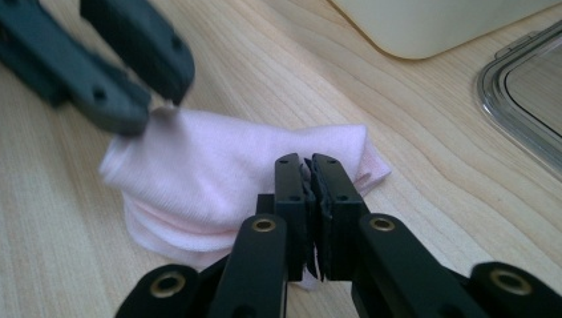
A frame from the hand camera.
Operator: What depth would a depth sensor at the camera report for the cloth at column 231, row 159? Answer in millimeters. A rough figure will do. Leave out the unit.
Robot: 94
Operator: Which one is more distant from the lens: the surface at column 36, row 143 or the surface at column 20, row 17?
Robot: surface at column 36, row 143
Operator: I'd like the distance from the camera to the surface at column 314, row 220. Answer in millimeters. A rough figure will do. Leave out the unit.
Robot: 72
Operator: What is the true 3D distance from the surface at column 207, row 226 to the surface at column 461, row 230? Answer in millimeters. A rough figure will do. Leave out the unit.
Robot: 105
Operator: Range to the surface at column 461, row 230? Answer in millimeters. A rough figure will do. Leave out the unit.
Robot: 122
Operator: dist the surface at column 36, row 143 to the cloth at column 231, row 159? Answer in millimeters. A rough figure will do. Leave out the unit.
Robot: 112
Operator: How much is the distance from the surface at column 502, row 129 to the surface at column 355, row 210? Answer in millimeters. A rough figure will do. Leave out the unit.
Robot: 133
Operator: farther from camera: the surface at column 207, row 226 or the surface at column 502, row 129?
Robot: surface at column 502, row 129
